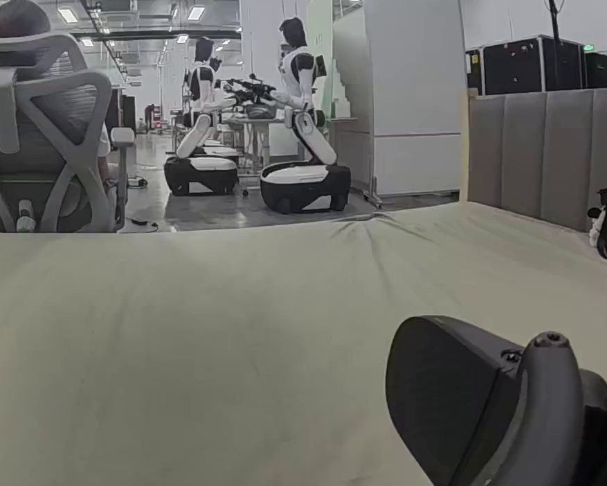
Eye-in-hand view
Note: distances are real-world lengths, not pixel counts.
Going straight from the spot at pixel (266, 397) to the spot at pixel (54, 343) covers 28.9 centimetres.
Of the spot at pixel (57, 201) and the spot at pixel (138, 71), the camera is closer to the spot at pixel (57, 201).
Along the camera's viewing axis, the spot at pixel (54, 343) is 46.1 centimetres out.
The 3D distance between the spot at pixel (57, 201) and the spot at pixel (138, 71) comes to 684.4 centimetres.
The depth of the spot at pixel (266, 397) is 43.7 centimetres.
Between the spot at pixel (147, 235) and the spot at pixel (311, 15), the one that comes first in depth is the spot at pixel (147, 235).
